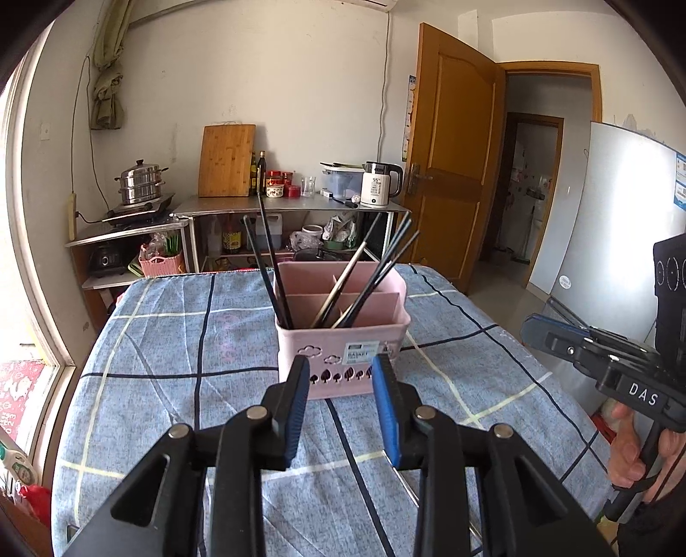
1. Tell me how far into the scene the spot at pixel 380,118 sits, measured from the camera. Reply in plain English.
The estimated depth of the spot at pixel 380,118 from the camera is 56.6 in.
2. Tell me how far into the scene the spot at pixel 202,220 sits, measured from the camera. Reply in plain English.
The estimated depth of the spot at pixel 202,220 from the camera is 49.3 in.
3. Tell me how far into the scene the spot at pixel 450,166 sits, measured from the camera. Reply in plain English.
The estimated depth of the spot at pixel 450,166 from the camera is 54.2 in.
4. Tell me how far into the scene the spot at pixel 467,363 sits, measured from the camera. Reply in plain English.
The estimated depth of the spot at pixel 467,363 from the camera is 14.8 in.
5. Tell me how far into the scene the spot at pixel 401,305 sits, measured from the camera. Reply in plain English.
The estimated depth of the spot at pixel 401,305 from the camera is 12.0 in.
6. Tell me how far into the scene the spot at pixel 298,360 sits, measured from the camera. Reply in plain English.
The estimated depth of the spot at pixel 298,360 from the camera is 4.5 in.
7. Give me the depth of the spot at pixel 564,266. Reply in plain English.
Looking through the camera, the spot at pixel 564,266 is about 29.5 in away.
